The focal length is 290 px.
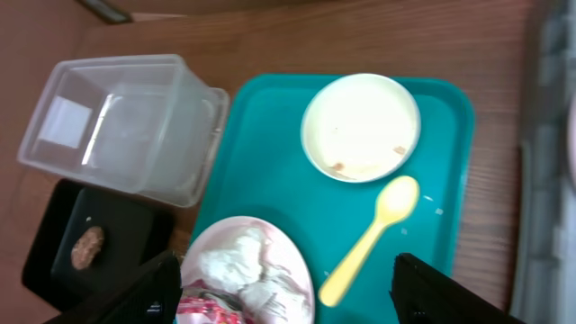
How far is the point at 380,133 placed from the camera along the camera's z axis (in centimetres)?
32.5

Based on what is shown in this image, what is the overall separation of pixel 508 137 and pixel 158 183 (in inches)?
15.27

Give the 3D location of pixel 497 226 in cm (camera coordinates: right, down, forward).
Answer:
(19.8, 6.2, 27.1)

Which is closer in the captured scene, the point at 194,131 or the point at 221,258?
the point at 221,258

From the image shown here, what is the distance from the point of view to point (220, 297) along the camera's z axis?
31.8cm

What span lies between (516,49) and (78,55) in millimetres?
869

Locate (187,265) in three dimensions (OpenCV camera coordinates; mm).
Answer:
(-126, 137, 376)

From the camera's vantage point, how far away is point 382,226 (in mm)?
300

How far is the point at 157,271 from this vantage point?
80 mm

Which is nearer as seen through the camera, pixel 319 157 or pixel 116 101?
pixel 319 157

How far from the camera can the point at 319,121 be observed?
0.346 metres

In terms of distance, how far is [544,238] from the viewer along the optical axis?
20.7 cm

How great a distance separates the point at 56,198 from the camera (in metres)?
0.524

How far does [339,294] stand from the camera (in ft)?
0.988

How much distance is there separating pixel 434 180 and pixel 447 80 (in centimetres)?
11.7

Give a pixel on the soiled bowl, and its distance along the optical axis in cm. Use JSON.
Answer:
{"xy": [361, 126], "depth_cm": 33.8}

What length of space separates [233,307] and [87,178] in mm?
287

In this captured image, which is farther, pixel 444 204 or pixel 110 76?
pixel 110 76
